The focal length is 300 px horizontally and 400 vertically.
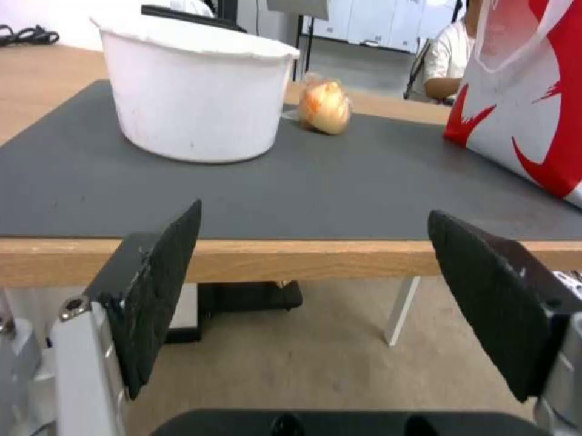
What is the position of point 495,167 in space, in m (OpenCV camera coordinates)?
(0.361, -0.068, 0.515)

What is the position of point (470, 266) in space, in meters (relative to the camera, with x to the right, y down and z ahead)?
(0.063, 0.012, 0.102)

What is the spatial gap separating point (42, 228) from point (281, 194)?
0.205m

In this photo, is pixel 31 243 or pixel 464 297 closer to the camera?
pixel 464 297

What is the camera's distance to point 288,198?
31.3 centimetres

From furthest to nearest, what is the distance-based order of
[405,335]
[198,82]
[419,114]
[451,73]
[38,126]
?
[451,73] → [405,335] → [419,114] → [38,126] → [198,82]

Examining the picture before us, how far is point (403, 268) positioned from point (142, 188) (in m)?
0.263

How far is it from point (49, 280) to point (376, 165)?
0.384 m

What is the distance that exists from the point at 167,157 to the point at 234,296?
98.2 cm

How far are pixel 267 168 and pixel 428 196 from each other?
8.08 inches

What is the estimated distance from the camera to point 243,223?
10.53 inches

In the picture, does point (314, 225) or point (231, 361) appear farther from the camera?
point (231, 361)

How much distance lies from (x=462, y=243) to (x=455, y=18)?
360.6 cm

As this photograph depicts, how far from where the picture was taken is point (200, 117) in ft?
0.990

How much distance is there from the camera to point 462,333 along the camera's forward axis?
1.405 m

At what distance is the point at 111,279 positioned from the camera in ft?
0.272

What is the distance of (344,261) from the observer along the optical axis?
278 mm

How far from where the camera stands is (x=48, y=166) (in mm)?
278

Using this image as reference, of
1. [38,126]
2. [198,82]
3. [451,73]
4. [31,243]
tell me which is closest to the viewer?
[31,243]

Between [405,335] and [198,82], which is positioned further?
[405,335]

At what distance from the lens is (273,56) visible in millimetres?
304

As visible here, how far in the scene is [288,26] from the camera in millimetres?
2832

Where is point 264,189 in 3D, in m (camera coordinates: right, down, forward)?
(-0.028, -0.023, 0.317)
